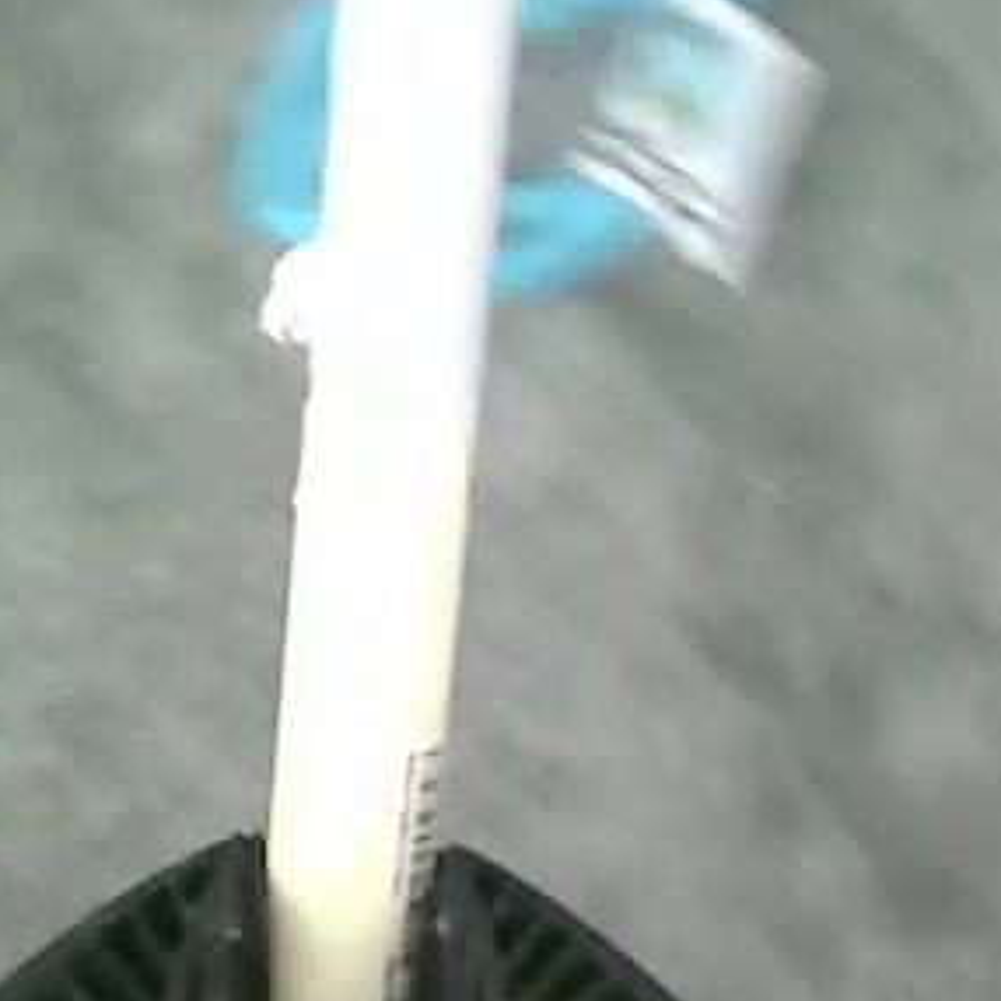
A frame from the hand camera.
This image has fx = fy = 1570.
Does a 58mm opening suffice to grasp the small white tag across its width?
yes
